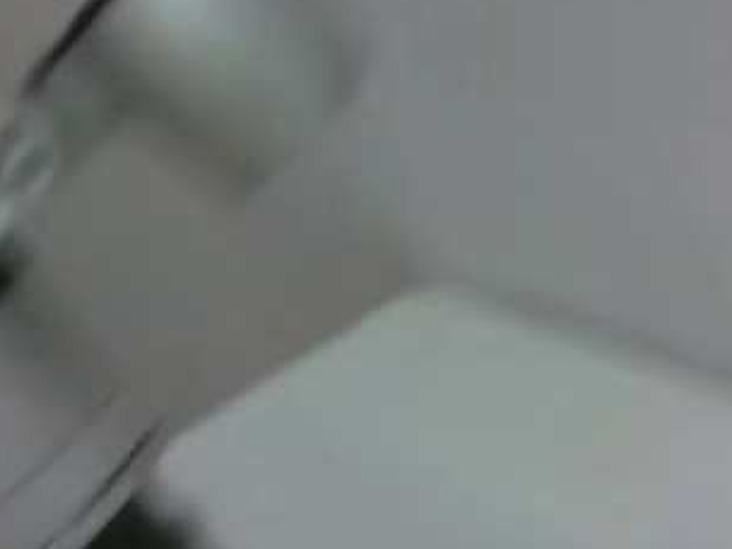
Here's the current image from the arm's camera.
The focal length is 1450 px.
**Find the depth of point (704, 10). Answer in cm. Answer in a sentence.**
The distance from the camera to point (704, 10) is 61.2 centimetres.

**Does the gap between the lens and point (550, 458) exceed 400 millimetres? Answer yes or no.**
Yes

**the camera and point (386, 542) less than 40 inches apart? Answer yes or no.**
Yes

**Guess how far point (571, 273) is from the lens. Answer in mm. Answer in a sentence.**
Point (571, 273) appears at a camera distance of 783 millimetres.

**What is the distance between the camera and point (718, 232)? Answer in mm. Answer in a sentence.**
The depth of point (718, 232) is 675 millimetres.

